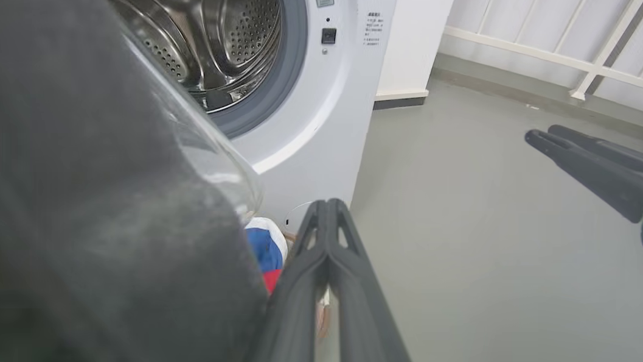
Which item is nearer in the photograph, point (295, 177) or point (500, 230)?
point (295, 177)

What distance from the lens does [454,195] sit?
35.62 inches

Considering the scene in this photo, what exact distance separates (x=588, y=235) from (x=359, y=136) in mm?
801

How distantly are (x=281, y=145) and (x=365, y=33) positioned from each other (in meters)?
0.237

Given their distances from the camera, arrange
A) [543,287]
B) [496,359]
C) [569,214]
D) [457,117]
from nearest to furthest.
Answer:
[496,359] → [543,287] → [569,214] → [457,117]

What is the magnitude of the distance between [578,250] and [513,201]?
0.712ft

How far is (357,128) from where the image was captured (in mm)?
570

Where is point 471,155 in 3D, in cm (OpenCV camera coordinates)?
(55.5, -9.4, 107.2)

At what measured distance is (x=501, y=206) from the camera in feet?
2.894

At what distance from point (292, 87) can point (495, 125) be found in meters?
1.112

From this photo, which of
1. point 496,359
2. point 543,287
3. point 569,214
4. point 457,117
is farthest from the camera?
point 457,117

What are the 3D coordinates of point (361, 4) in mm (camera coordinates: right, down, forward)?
(57, -252, 424)

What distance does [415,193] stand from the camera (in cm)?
90.0

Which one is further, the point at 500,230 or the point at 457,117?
the point at 457,117

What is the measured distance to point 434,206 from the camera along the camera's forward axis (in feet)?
2.830

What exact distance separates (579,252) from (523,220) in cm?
16.4

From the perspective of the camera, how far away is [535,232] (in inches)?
32.10

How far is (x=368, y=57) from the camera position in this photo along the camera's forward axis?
477 mm

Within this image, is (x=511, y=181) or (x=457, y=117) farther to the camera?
(x=457, y=117)

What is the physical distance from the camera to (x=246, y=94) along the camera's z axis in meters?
0.516

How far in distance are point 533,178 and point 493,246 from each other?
41.0 centimetres

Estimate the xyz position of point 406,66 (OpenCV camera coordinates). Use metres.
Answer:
(0.349, -0.474, 1.224)

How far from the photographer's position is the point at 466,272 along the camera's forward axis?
70.8 centimetres
